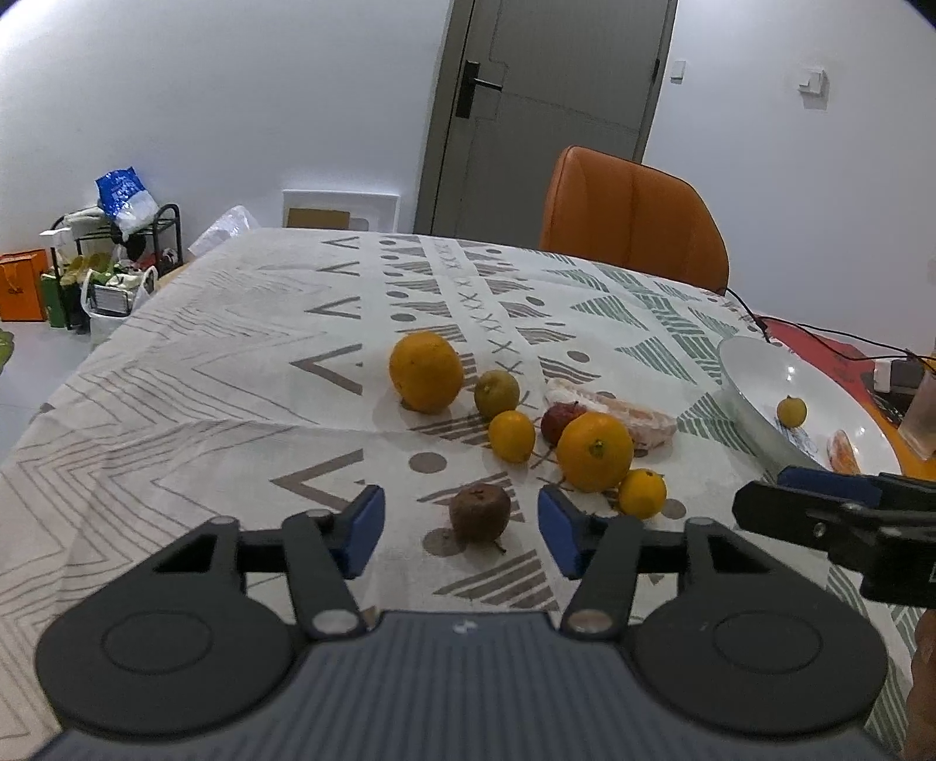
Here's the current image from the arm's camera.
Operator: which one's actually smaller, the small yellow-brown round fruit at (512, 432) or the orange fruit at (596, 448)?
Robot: The small yellow-brown round fruit.
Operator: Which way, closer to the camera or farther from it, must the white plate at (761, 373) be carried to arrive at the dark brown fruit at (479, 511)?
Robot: Closer.
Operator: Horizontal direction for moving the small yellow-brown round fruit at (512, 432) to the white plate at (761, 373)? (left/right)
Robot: Right.
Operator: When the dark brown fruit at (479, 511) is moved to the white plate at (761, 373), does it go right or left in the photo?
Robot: Right.
